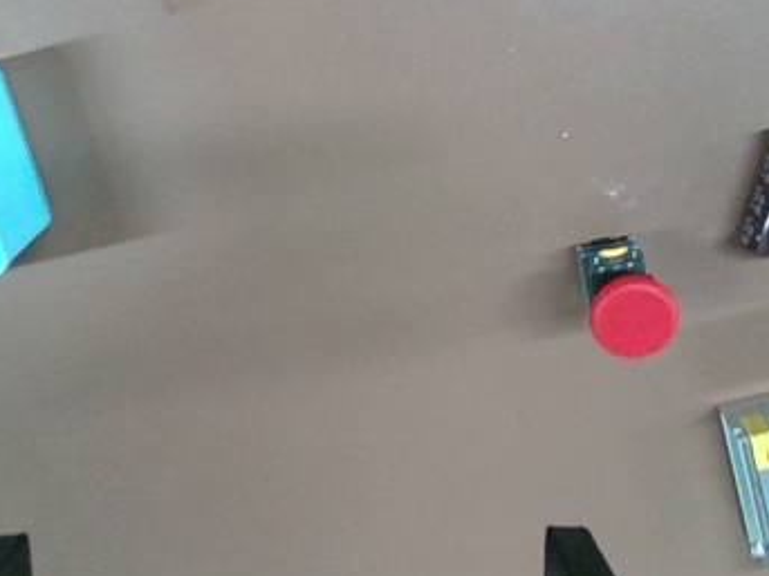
gripper aperture needed for the red button? In mm, please. -> approximately 37 mm
